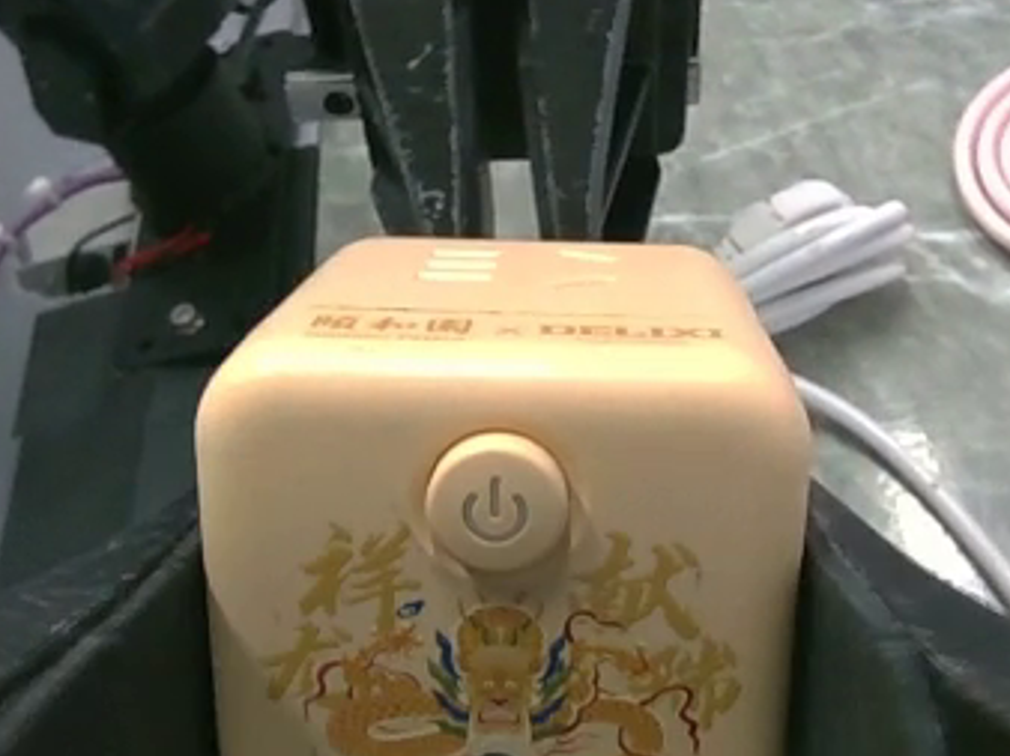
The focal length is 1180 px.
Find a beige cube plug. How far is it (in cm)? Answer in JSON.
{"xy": [509, 467], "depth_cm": 10.1}
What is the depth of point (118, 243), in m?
0.529
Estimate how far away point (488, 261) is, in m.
0.138
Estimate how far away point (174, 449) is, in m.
0.445
